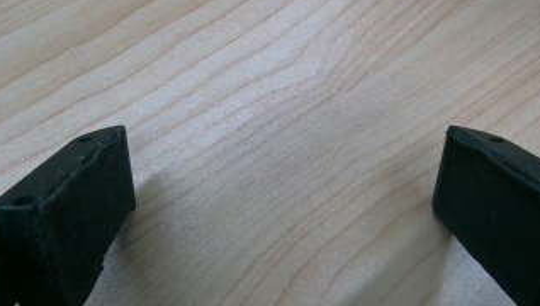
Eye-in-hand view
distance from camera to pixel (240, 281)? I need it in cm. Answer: 9.1 cm
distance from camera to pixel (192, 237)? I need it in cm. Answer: 9.5 cm
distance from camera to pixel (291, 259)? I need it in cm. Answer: 9.4 cm
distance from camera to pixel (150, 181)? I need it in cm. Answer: 10.1 cm
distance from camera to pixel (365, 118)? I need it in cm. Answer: 11.2 cm
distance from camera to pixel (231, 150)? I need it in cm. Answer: 10.6 cm
